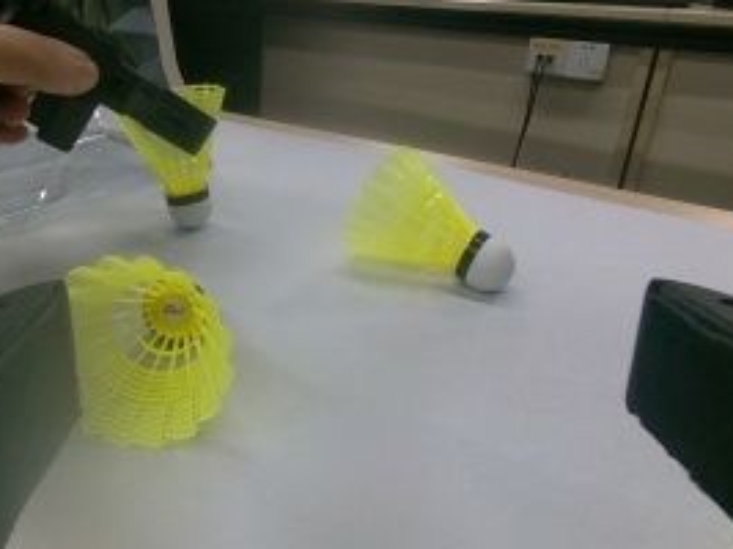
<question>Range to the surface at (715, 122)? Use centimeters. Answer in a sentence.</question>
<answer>From where the picture was taken, the surface at (715, 122) is about 138.4 centimeters away.</answer>
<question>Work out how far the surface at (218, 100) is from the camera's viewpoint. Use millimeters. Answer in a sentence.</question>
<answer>The surface at (218, 100) is at a depth of 326 millimeters.</answer>
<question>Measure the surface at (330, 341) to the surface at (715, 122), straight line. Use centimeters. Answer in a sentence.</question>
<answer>The vector from the surface at (330, 341) to the surface at (715, 122) has a length of 141.3 centimeters.</answer>
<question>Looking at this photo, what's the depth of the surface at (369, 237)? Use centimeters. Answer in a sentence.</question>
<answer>Relative to the camera, the surface at (369, 237) sits at a depth of 31.3 centimeters.</answer>
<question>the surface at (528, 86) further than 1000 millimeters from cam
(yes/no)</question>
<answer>yes</answer>
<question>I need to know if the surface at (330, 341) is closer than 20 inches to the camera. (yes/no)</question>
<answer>yes</answer>
